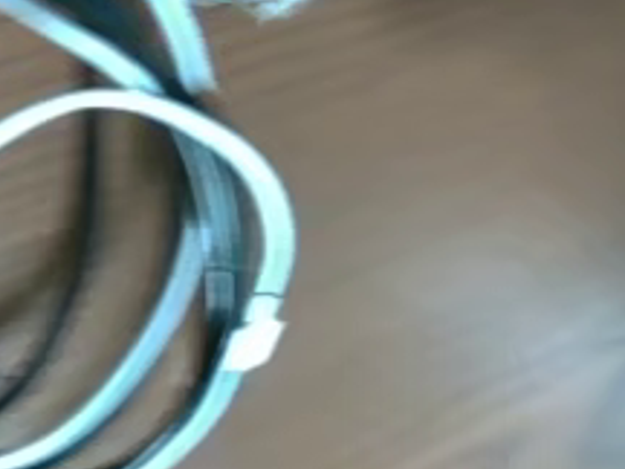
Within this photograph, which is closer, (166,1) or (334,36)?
(166,1)

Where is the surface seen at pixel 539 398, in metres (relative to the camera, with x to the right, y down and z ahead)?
(0.080, 0.060, 0.356)

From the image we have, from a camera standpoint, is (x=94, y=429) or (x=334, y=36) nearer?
(x=94, y=429)

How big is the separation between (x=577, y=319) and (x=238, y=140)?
0.625ft

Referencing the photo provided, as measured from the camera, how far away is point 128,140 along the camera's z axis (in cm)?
21.2

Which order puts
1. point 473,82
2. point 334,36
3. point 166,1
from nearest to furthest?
point 166,1 → point 334,36 → point 473,82

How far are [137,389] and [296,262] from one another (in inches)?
2.24

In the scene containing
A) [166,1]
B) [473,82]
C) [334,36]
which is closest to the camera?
[166,1]

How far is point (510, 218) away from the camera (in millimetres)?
321

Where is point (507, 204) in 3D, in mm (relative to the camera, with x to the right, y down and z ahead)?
(60, -9, 318)

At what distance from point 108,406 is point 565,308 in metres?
0.192

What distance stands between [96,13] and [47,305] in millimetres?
65

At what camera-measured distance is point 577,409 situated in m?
0.378

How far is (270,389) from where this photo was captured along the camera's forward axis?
0.855 ft

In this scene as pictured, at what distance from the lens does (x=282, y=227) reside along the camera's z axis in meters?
0.236

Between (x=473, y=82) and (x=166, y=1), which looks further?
(x=473, y=82)

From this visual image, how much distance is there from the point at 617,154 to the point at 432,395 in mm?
114

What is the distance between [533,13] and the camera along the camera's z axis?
30.7 cm

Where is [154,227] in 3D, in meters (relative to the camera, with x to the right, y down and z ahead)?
(-0.038, -0.002, 0.222)

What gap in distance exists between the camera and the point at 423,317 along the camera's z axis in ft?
0.983

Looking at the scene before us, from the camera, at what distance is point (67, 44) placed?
194 millimetres

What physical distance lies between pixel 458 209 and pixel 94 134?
133mm

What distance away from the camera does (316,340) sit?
0.269 metres
